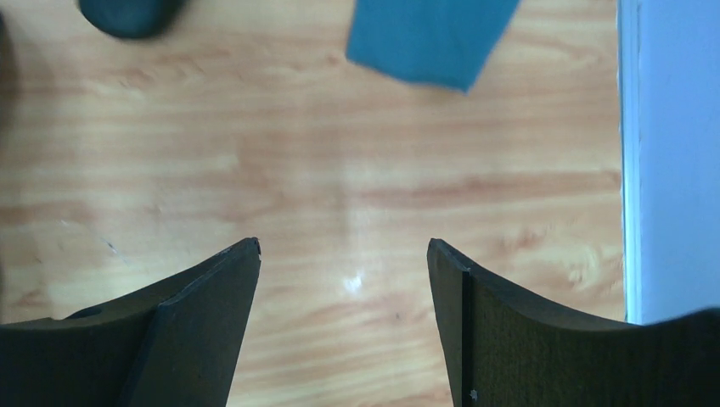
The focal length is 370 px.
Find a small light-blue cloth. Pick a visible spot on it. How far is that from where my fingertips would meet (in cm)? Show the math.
Where the fingertips would meet: at (342, 249), depth ≈ 14.9 cm
Small light-blue cloth: at (424, 40), depth ≈ 29.1 cm
Forward = object depth - fingertip depth = 29.1 - 14.9 = 14.2 cm
Right of the fingertips ≈ 6.0 cm
Down from the fingertips ≈ -14.9 cm
Straight-line distance = sqrt(forward^2 + right^2 + down^2) = sqrt(14.2^2 + 6.0^2 + (-14.9)^2) = 21.4 cm
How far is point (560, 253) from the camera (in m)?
0.334
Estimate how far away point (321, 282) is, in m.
0.302
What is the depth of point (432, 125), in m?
0.308
